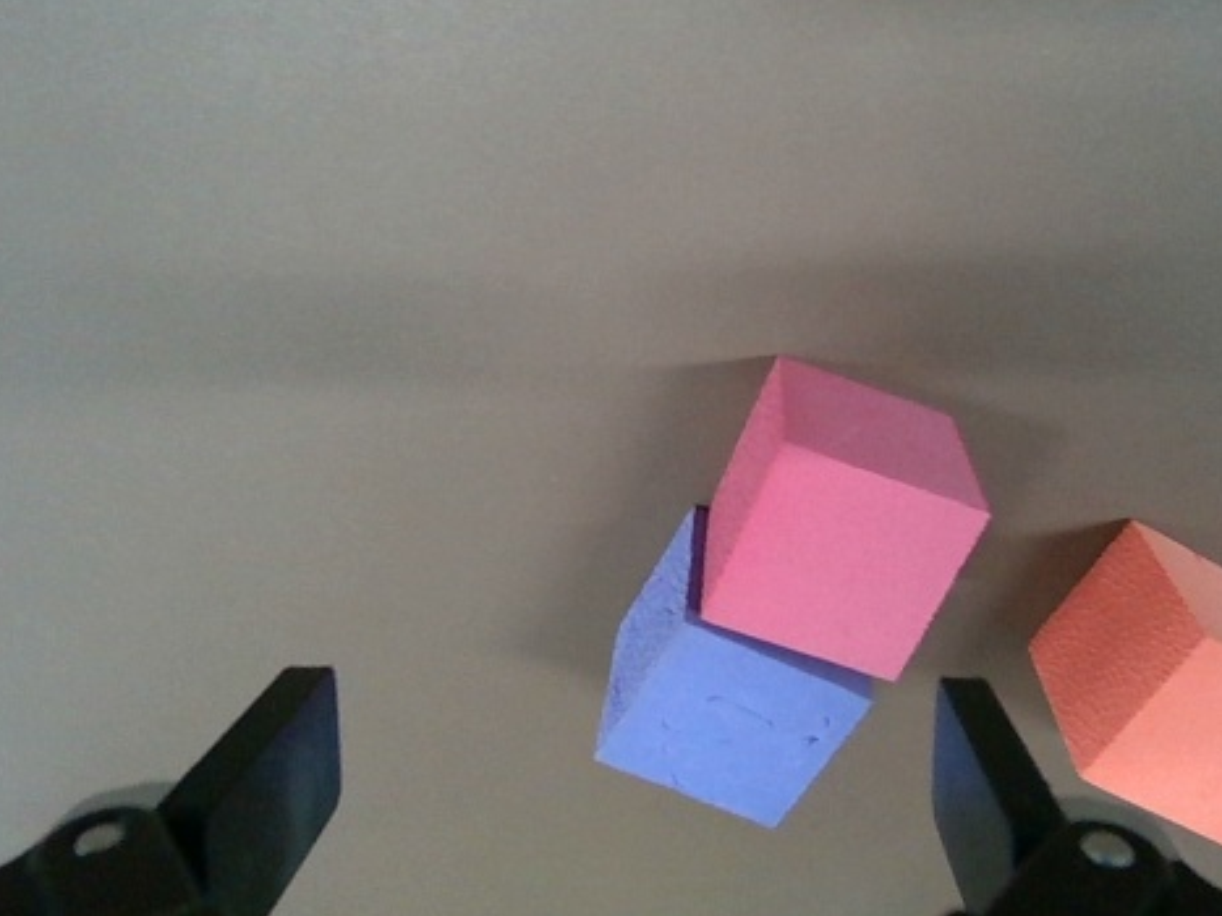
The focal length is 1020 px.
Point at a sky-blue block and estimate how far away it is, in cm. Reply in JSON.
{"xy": [726, 718], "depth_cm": 29.5}
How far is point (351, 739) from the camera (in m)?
0.38
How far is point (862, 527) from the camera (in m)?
0.27
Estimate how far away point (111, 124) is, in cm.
29.5
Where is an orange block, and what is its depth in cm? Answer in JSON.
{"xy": [1202, 710], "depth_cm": 28.7}
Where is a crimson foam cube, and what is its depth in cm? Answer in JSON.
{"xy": [846, 509], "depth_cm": 26.7}
